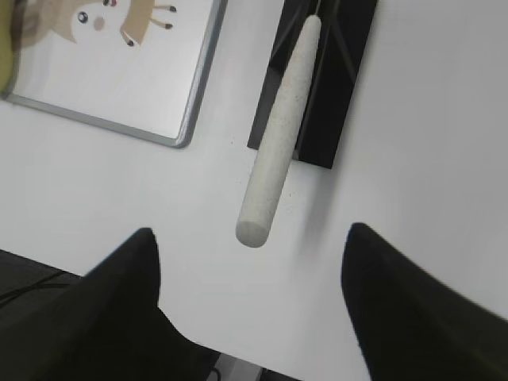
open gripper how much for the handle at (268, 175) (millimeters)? Approx. 18 millimeters.
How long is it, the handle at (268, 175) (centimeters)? Approx. 14 centimeters.
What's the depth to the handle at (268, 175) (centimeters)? Approx. 21 centimeters.
